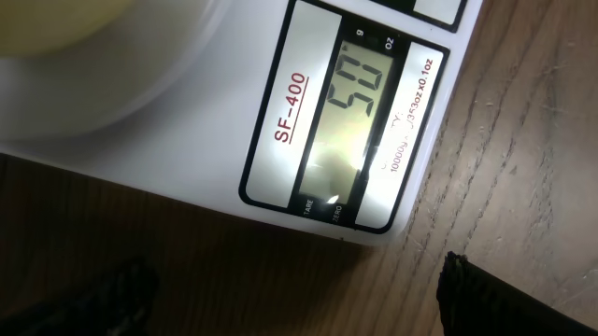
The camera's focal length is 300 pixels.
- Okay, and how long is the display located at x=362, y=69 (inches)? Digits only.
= 2.0
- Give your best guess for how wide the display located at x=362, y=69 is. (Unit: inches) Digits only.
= 0.7
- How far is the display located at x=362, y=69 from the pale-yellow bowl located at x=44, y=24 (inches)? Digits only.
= 3.4
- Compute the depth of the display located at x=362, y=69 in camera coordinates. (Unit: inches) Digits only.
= 3.9
